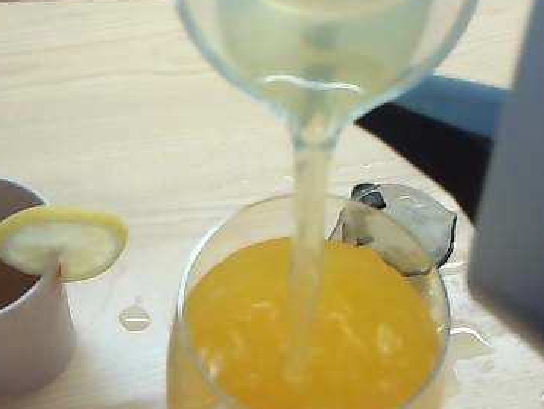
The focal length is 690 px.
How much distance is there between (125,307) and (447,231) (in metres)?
0.180

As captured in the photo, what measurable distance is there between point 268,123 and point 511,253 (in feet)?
1.342

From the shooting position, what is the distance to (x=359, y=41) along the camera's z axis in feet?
0.474

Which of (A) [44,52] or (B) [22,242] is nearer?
(B) [22,242]

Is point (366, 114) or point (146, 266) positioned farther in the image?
point (146, 266)

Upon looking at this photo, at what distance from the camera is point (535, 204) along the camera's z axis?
70 mm

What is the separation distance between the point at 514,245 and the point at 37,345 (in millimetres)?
288

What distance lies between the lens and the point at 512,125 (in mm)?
71

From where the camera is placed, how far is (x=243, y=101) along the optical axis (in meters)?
0.492

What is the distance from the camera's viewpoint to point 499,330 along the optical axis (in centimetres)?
38.3

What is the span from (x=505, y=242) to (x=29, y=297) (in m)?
0.246

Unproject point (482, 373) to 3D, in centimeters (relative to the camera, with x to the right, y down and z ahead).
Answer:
(11.2, 8.9, 36.8)

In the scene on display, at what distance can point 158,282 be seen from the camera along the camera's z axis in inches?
15.66

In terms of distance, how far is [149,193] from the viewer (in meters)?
0.438

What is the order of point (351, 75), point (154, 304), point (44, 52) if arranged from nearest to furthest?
point (351, 75) → point (154, 304) → point (44, 52)

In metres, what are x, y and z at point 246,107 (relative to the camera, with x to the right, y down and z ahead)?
(-0.018, -0.069, 0.488)

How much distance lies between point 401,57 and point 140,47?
41.3 centimetres

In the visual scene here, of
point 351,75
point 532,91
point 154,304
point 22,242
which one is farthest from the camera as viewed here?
point 154,304

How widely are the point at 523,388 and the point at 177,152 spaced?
25.4 centimetres

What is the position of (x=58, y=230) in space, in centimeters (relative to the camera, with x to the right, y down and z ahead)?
(-8.7, 1.0, 28.3)

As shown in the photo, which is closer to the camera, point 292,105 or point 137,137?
point 292,105

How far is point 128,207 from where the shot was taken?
43.1 centimetres

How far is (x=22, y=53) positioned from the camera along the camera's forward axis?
51.7 centimetres
